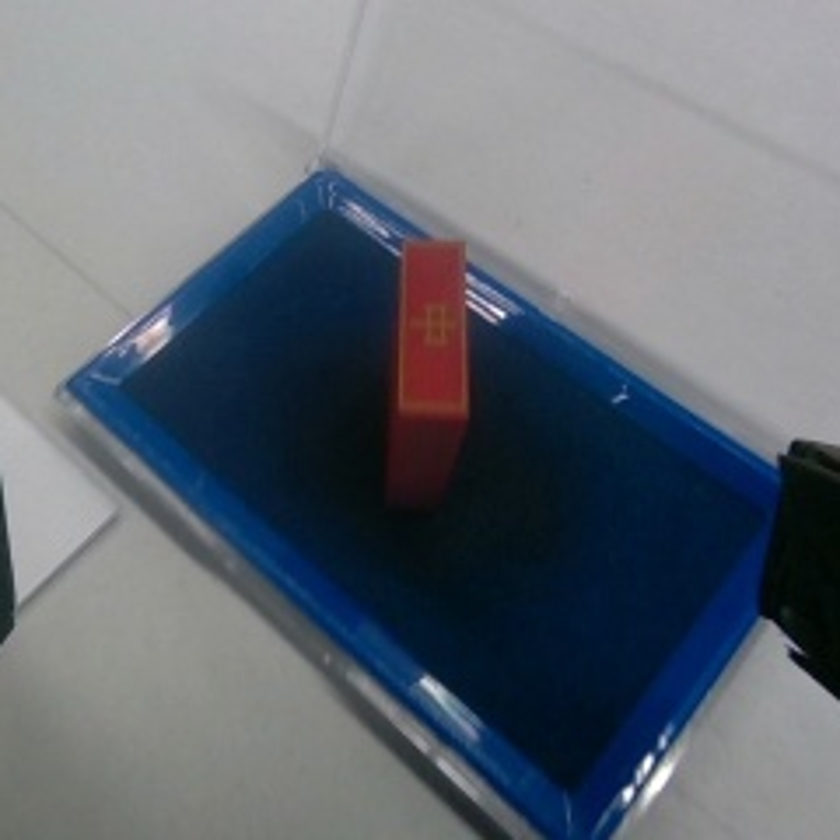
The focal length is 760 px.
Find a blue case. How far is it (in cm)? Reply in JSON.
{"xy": [530, 617], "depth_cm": 13.8}
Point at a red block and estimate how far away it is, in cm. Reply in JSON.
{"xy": [425, 421], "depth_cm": 11.1}
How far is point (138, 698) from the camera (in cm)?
14.9
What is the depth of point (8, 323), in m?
0.189
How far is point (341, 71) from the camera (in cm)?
22.3
